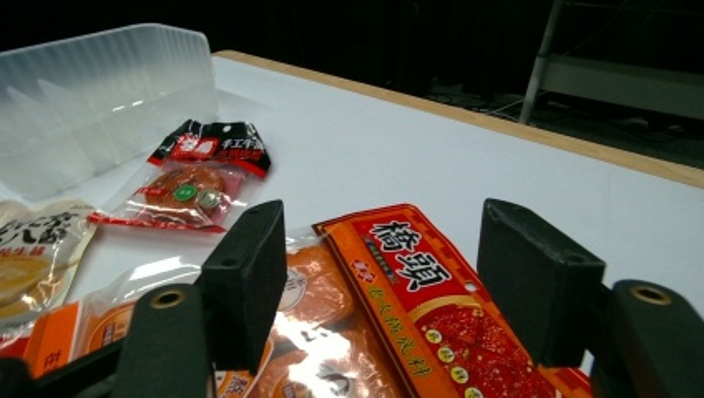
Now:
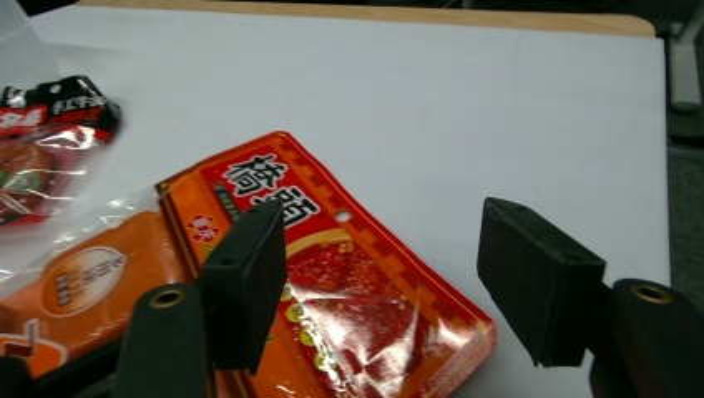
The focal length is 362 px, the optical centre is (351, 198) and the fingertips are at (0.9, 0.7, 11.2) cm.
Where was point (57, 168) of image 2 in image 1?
[225, 192]
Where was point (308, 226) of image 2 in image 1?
[443, 288]
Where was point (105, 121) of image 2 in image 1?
[263, 163]
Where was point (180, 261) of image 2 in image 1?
[350, 292]
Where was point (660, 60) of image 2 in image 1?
out of view
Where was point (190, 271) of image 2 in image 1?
[361, 302]
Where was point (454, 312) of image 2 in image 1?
[575, 382]
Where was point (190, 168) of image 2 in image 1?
[340, 218]
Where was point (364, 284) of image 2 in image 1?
[496, 345]
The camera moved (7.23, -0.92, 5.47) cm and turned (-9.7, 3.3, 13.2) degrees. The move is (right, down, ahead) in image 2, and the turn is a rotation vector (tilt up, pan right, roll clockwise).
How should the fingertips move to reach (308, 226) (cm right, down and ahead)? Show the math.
Same point in image 1: (443, 288)
Lens distortion: small
With the camera's turn undone = (443, 288) rotated by (9.7, -3.3, -13.2) degrees = (430, 205)
Shift in x = 430 - 308 = 122 px
Pixels from centre = 430 - 351 = 79 px
Depth = (focal length * move right - pixels from centre * move ahead) / shift = (362 * 7.23 - 79 * 5.47) / 122 = (2617.26 - 432.13) / 122 = 2185.13 / 122 = 17.9 cm
Right of the camera = (x - centre x) * depth / focal length = (308 - 351) * 17.9 / 362 = -2.1 cm
Down from the camera = (y - centre y) * depth / focal length = (226 - 198) * 17.9 / 362 = 1.4 cm
Offset = (right, down, depth) - fingertips = (-2.1, 1.4, 17.9) - (0.9, 0.7, 11.2) = (-3.0, 0.7, 6.7) cm
Between the fingers? no
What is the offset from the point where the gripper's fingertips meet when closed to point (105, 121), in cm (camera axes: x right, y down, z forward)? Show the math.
Same point in image 1: (263, 163)
Lens distortion: small
With the camera's turn undone = (263, 163) rotated by (9.7, -3.3, -13.2) degrees = (225, 124)
Shift in x = 225 - 105 = 120 px
Pixels from centre = 225 - 351 = -126 px
Depth = (focal length * move right - pixels from centre * move ahead) / shift = (362 * 7.23 - (-126) * 5.47) / 120 = (2617.26 - (-689.22)) / 120 = 3306.48 / 120 = 27.6 cm
Right of the camera = (x - centre x) * depth / focal length = (105 - 351) * 27.6 / 362 = -18.8 cm
Down from the camera = (y - centre y) * depth / focal length = (121 - 198) * 27.6 / 362 = -5.9 cm
Offset = (right, down, depth) - fingertips = (-18.8, -5.9, 27.6) - (0.9, 0.7, 11.2) = (-19.7, -6.6, 16.4) cm
Between the fingers? no
